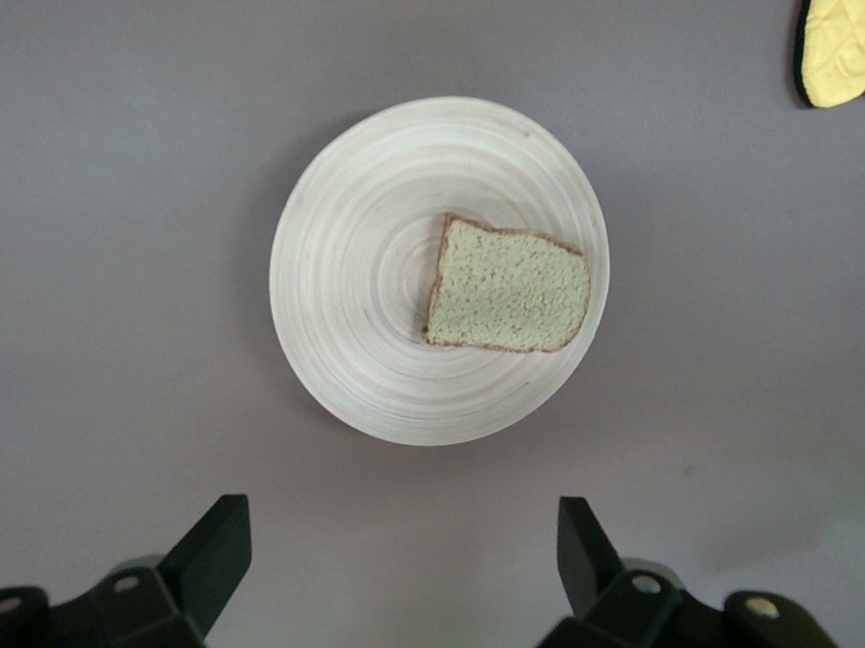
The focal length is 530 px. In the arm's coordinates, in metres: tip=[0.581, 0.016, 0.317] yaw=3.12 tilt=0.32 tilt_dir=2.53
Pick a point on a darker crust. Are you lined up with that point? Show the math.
Darker crust: at (452, 216)
Going straight down, the gripper lands at: (330, 314)
Offset right in the image ≈ 0.108 m
Offset up in the image ≈ 0.078 m
Image right, in the arm's axes = (cos(yaw), sin(yaw)) = (cos(3.12), sin(3.12)) = (-1.000, 0.022)
Image up, in the arm's axes = (-sin(yaw), cos(yaw)) = (-0.022, -1.000)
Move = offset right × image right + offset up × image up = 0.108 × (-1.000, 0.022) + 0.078 × (-0.022, -1.000) = (-0.110, -0.076) m
Goal = tip + move = (0.581, 0.016) + (-0.110, -0.076) = (0.471, -0.060) m
Length of the move = √((-0.110)² + (-0.076)²) = 0.134 m
Lined up (within 0.02 m)? 0.134 ≥ 0.02, so no
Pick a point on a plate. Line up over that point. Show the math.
Plate: at (358, 232)
Going straight down, the gripper lands at: (330, 314)
Offset right in the image ≈ 0.029 m
Offset up in the image ≈ 0.068 m
Image right, in the arm's axes = (cos(yaw), sin(yaw)) = (cos(3.12), sin(3.12)) = (-1.000, 0.022)
Image up, in the arm's axes = (-sin(yaw), cos(yaw)) = (-0.022, -1.000)
Move = offset right × image right + offset up × image up = 0.029 × (-1.000, 0.022) + 0.068 × (-0.022, -1.000) = (-0.030, -0.067) m
Goal = tip + move = (0.581, 0.016) + (-0.030, -0.067) = (0.551, -0.051) m
Length of the move = √((-0.030)² + (-0.067)²) = 0.073 m
Lined up before moving (within 0.02 m)? 0.073 ≥ 0.02, so no
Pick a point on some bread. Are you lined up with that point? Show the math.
Bread: at (511, 286)
Going straight down, the gripper lands at: (330, 314)
Offset right in the image ≈ 0.161 m
Offset up in the image ≈ 0.015 m
Image right, in the arm's axes = (cos(yaw), sin(yaw)) = (cos(3.12), sin(3.12)) = (-1.000, 0.022)
Image up, in the arm's axes = (-sin(yaw), cos(yaw)) = (-0.022, -1.000)
Move = offset right × image right + offset up × image up = 0.161 × (-1.000, 0.022) + 0.015 × (-0.022, -1.000) = (-0.161, -0.011) m
Goal = tip + move = (0.581, 0.016) + (-0.161, -0.011) = (0.420, 0.005) m
Length of the move = √((-0.161)² + (-0.011)²) = 0.161 m
Lined up (within 0.02 m)? 0.161 ≥ 0.02, so no
